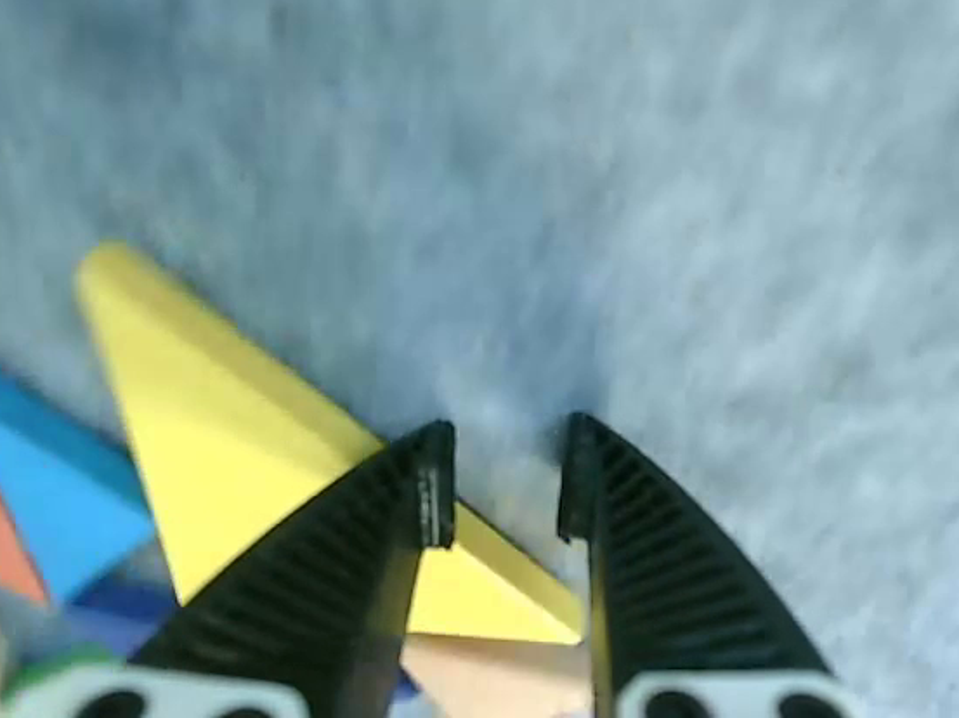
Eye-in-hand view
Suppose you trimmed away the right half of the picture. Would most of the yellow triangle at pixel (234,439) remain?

yes

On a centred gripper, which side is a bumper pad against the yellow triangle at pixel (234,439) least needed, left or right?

right

